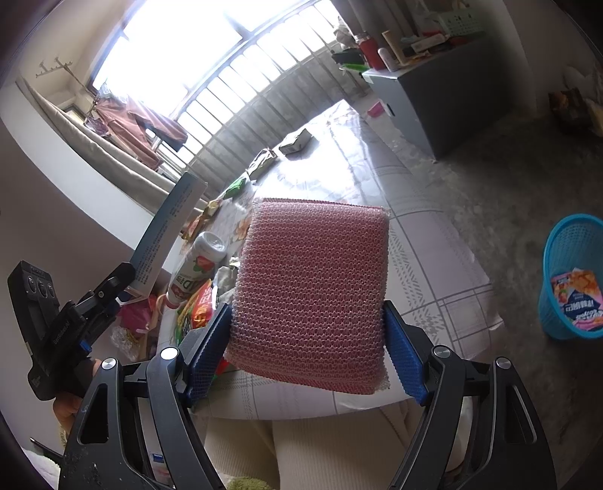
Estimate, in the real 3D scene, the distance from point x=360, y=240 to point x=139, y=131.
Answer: 201.2 centimeters
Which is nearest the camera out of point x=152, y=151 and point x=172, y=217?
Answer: point x=172, y=217
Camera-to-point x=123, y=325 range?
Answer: 92.2 centimeters
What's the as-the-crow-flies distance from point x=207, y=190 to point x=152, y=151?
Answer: 97.7 centimeters
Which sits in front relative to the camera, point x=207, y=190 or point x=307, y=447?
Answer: point x=307, y=447
